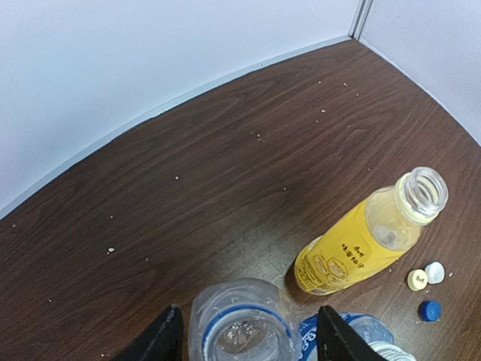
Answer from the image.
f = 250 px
Seen from the gripper's frame, the fingertips reach the bottle at (385, 225) by moving 8.1 cm to the right, 1.1 cm up and 5.2 cm forward.
The gripper's remaining advance to be level with the blue cap is 10.9 cm.
Depth aside, aligning with the blue cap needs a move of 25.3 cm to the right and 17.3 cm down.
